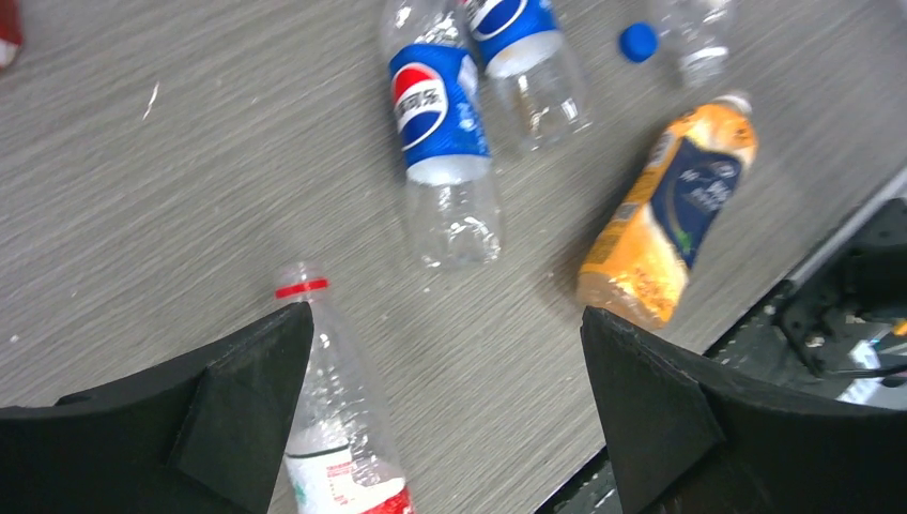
Operator: Within the frame, could more equal-width items be lined up side by side to the right of the white cap seen at (x=735, y=96) than to its left?
Robot: No
Operator: If the image were rotated 180 degrees, which side would the white cap seen at (x=735, y=96) be on, left or right?
Robot: Left
